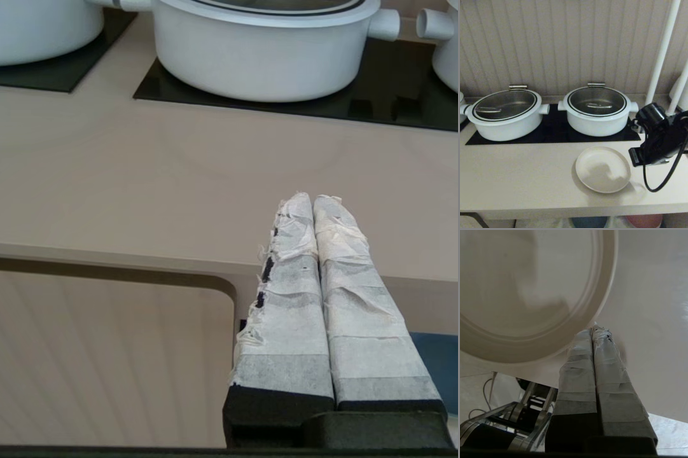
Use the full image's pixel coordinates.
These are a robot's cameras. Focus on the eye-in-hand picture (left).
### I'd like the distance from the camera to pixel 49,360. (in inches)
Pixel 49,360 sits about 19.7 in away.

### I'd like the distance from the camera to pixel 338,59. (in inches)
Pixel 338,59 sits about 21.6 in away.

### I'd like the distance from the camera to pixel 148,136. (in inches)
Pixel 148,136 sits about 19.9 in away.

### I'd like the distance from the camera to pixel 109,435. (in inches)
Pixel 109,435 sits about 25.8 in away.

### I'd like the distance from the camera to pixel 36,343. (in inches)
Pixel 36,343 sits about 18.7 in away.

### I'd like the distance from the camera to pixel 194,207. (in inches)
Pixel 194,207 sits about 16.3 in away.

